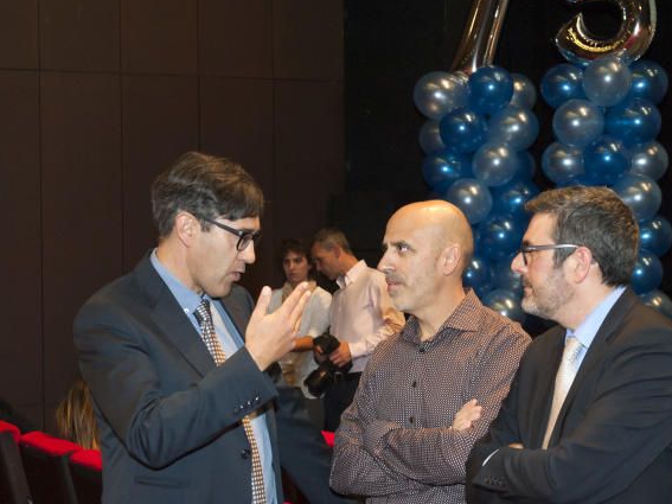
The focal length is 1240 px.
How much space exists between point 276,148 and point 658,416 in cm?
581

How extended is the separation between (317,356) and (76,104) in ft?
14.5

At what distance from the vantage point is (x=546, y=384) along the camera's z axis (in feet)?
7.22

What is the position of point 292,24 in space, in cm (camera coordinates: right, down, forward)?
(-27, -141, 772)

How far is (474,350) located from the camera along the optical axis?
2523mm

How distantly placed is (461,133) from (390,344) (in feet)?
13.9

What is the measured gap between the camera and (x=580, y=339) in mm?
2178

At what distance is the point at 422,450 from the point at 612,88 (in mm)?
4477

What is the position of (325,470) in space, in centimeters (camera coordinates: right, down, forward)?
(-2, 46, 260)

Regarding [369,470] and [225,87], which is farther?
[225,87]

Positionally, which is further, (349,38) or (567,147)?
(349,38)

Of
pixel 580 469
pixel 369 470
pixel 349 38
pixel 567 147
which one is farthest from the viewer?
pixel 349 38

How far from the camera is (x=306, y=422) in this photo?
8.57ft

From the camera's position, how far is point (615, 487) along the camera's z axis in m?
1.99

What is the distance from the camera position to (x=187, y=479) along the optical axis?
220cm

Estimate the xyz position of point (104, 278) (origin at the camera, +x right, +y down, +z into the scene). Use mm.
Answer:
(-1325, 150, 7142)

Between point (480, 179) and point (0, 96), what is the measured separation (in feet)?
8.82

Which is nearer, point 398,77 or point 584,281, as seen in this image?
point 584,281

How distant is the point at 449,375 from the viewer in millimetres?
2507

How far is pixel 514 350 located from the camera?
2521mm

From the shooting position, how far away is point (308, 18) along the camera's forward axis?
7.77 meters

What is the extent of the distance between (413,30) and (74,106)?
2.15m

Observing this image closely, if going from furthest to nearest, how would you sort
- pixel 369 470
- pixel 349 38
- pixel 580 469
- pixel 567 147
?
pixel 349 38, pixel 567 147, pixel 369 470, pixel 580 469
